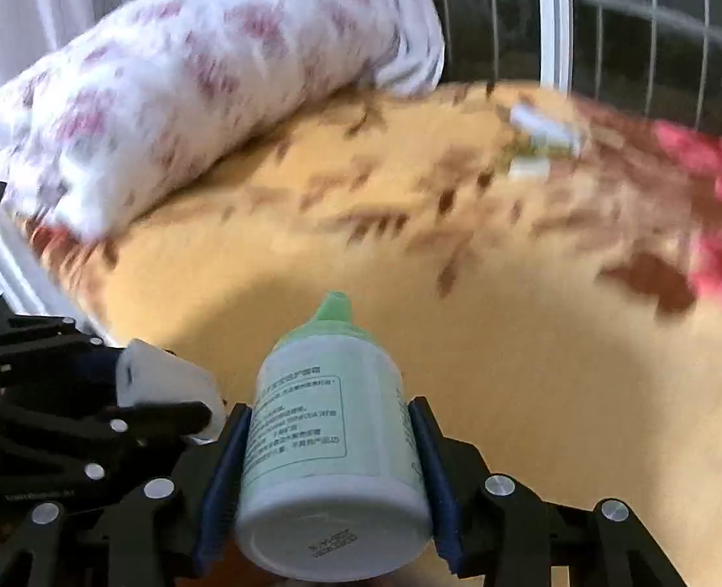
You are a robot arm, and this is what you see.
What's the z-distance of the surface at (x=260, y=263) from the camera (inches)?
=> 12.2
distance camera the surface at (x=166, y=258)
Use inches.
=> 12.7
Q: distance between the surface at (x=193, y=127) and the surface at (x=619, y=329) (inches)?
=> 18.1
Along the viewing direction, how far away is the surface at (x=193, y=127) (inches)?
=> 15.8
